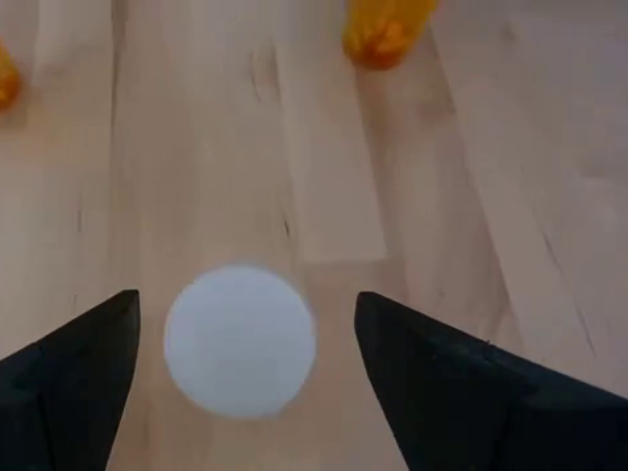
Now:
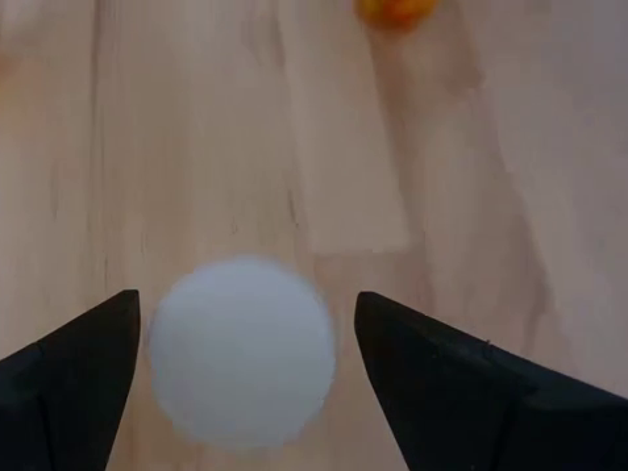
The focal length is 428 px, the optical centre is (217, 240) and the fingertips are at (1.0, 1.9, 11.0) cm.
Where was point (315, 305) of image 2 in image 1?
[302, 310]
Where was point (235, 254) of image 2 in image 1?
[234, 263]
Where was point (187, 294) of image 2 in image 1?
[198, 295]
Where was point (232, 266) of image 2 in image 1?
[234, 273]
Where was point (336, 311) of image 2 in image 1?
[323, 313]
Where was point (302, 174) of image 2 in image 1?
[294, 193]
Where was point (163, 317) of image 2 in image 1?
[174, 319]
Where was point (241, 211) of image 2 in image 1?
[240, 225]
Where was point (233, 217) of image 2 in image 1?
[233, 231]
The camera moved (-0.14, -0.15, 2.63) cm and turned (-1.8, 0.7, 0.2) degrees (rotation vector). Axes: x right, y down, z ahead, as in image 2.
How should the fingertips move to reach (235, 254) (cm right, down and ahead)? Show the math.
Same point in image 1: (234, 263)
Lens distortion: small
Without the rotation = (234, 263) rotated by (1.8, -0.7, -0.2) degrees = (229, 249)
Shift in x = 229 - 235 = -6 px, too small to triangulate
Depth ≈ 17.5 cm
Right of the camera = (x - centre x) · depth / focal length = (235 - 217) · 17.5 / 428 = 0.7 cm
Down from the camera = (y - centre y) · depth / focal length = (254 - 240) · 17.5 / 428 = 0.6 cm
From the fingertips = (right, down, depth) - fingertips = (0.7, 0.6, 17.5) - (1.0, 1.9, 11.0) = (-0.3, -1.3, 6.5) cm
Would closing now pinch that exact spot? no
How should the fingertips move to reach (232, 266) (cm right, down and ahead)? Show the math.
Same point in image 1: (234, 273)
Lens distortion: small, but the point shifts too little to triangulate reliably
Depth ≈ 10.5 cm
Right of the camera = (x - centre x) · depth / focal length = (232 - 217) · 10.5 / 428 = 0.4 cm
Down from the camera = (y - centre y) · depth / focal length = (266 - 240) · 10.5 / 428 = 0.6 cm
From the fingertips = (right, down, depth) - fingertips = (0.4, 0.6, 10.5) - (1.0, 1.9, 11.0) = (-0.6, -1.3, -0.5) cm
Would closing now pinch that exact spot? maybe
